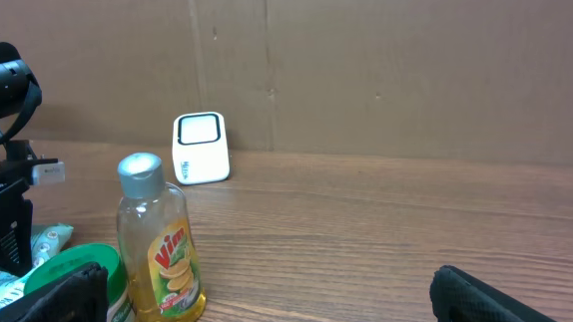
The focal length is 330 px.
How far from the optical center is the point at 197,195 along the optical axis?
1.659 ft

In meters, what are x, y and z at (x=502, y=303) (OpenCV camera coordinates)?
(0.047, 0.031, 0.070)

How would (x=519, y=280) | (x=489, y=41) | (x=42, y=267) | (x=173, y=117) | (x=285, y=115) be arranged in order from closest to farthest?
(x=42, y=267)
(x=519, y=280)
(x=489, y=41)
(x=285, y=115)
(x=173, y=117)

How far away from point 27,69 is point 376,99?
48.6 cm

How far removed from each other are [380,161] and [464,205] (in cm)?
17.0

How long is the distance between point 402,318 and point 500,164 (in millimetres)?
397

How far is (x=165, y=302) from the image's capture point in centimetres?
26.5

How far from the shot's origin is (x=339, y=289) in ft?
1.080

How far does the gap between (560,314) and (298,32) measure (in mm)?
493

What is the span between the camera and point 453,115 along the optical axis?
0.550m

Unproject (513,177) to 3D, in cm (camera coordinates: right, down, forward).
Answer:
(36.2, 2.7, 52.2)

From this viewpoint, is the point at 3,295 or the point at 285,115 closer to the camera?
the point at 3,295

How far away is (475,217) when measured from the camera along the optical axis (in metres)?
0.432

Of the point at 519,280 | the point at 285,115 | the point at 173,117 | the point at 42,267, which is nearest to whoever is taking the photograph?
the point at 42,267

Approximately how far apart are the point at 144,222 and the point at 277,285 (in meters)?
0.160

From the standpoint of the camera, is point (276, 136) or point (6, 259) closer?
point (6, 259)

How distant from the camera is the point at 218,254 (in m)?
0.381

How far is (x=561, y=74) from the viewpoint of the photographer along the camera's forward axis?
490mm

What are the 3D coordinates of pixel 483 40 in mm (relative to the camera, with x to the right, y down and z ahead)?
(297, -182, 493)

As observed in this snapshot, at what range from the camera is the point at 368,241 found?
396 mm

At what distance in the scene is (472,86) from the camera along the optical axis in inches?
20.61

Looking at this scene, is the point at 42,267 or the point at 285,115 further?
the point at 285,115

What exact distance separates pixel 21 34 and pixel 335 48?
2.237 feet
